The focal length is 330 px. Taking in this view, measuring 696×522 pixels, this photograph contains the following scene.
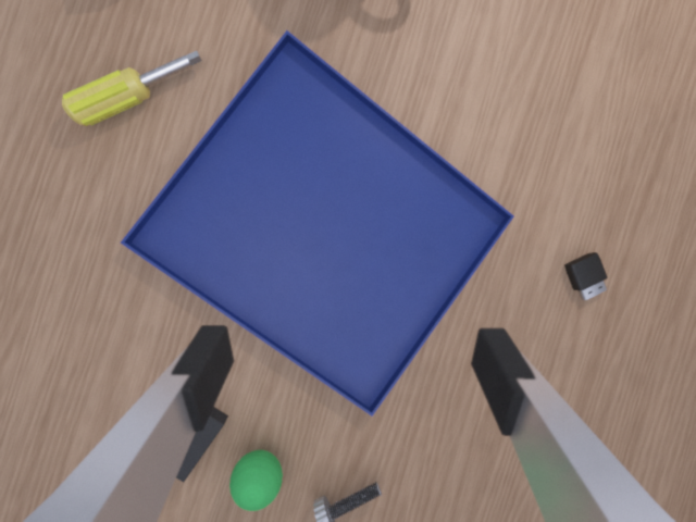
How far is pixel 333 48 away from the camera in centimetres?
29.7

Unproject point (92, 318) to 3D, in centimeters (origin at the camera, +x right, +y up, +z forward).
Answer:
(-21.6, -4.8, 27.8)

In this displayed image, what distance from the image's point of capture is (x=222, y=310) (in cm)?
27.7

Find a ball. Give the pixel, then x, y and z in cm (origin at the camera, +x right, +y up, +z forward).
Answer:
(256, 480), at (-7.2, -17.2, 25.8)

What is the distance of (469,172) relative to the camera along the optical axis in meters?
0.314

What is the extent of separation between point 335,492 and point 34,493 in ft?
0.835

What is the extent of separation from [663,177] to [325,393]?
40.5cm

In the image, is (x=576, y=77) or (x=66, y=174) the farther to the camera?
(x=576, y=77)

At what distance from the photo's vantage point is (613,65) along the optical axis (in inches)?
12.96

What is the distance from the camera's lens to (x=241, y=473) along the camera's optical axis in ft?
0.858

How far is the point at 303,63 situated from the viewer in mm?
291

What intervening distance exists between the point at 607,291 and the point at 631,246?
53mm

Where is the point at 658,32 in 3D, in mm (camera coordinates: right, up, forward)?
(316, 233, 334)

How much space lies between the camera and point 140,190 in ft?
0.920

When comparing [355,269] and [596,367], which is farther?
[596,367]

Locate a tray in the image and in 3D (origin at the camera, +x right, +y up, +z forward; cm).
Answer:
[321, 225], at (-2.4, 3.2, 29.6)

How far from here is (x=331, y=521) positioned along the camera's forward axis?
28.4 cm

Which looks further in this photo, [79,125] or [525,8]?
[525,8]

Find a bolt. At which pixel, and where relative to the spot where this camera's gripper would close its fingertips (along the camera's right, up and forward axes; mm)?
(349, 504), offset (0, -190, 196)

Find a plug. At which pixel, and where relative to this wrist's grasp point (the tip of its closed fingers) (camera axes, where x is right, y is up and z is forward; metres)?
(587,275), offset (0.231, 0.010, 0.225)

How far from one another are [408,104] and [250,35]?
0.152 metres

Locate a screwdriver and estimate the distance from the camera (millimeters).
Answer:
(119, 91), 255 millimeters
